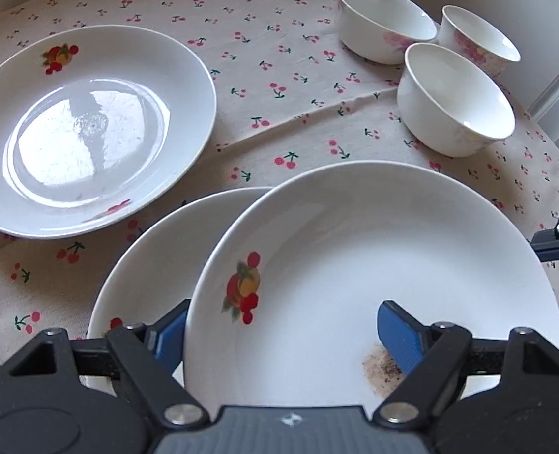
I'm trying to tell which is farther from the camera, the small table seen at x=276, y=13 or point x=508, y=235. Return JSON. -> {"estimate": "small table seen at x=276, y=13"}
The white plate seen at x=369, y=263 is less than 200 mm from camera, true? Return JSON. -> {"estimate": true}
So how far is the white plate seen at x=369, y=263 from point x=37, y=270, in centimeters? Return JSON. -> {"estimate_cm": 17.9}
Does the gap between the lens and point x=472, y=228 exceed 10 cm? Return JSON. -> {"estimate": true}
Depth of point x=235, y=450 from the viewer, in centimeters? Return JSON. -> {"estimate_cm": 5.2}
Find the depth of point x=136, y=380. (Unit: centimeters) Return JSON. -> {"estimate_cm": 7.1}
